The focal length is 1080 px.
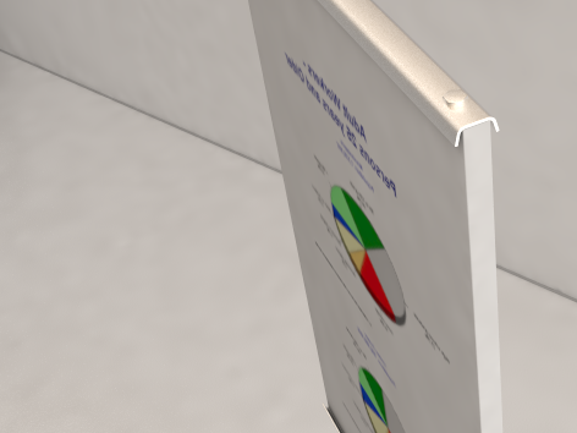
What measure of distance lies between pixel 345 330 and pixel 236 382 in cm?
194

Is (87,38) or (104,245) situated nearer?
(104,245)

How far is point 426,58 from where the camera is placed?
1.04 meters

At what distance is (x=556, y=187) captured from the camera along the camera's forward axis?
11.2ft

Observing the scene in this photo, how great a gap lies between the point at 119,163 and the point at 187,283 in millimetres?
890

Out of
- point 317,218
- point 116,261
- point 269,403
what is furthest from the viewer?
point 116,261

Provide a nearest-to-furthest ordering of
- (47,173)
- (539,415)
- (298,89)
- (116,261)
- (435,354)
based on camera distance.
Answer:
(435,354)
(298,89)
(539,415)
(116,261)
(47,173)

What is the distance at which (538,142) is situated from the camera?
3.35m

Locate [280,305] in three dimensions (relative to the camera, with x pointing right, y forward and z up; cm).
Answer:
(-3, 385, -31)

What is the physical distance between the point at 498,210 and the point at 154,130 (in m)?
1.79

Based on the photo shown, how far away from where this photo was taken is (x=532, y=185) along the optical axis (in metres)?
3.48

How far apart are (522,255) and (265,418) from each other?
105 cm

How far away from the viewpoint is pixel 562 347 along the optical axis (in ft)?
11.4

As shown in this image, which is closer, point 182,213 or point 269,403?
point 269,403

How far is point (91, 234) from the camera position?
433 cm

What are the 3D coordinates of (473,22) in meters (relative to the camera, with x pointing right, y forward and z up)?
(0.56, 3.26, 0.59)

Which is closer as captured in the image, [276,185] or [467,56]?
[467,56]

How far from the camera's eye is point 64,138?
16.1 feet

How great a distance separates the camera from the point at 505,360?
3.49 metres

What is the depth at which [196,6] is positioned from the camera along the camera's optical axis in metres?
4.22

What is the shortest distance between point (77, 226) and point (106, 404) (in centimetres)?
99

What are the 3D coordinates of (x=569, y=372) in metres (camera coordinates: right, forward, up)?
(0.89, 3.40, -0.50)

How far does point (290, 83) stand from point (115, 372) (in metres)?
2.42
